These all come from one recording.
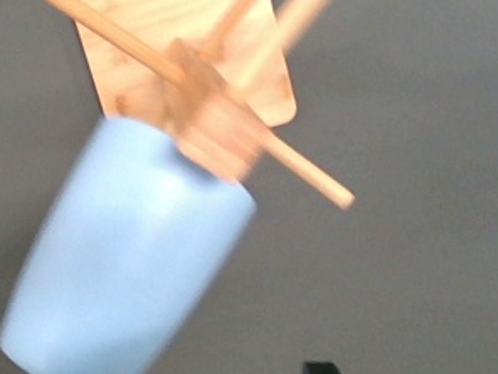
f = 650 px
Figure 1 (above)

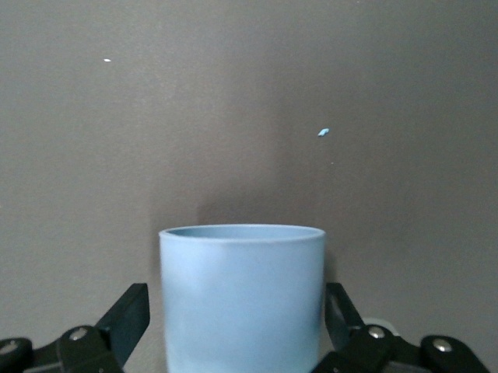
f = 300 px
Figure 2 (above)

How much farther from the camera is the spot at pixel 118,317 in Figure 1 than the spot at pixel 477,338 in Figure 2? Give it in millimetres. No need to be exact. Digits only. 72
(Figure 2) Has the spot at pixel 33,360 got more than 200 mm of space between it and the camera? No.
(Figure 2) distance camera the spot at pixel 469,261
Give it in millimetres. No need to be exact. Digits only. 184
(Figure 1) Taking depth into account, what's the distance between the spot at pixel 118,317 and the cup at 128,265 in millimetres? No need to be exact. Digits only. 21
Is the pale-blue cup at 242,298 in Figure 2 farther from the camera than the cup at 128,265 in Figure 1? No.
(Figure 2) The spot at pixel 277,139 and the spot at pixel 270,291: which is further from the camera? spot at pixel 277,139
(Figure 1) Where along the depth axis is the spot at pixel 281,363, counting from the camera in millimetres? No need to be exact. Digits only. 648
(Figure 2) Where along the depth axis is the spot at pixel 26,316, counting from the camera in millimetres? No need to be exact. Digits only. 178
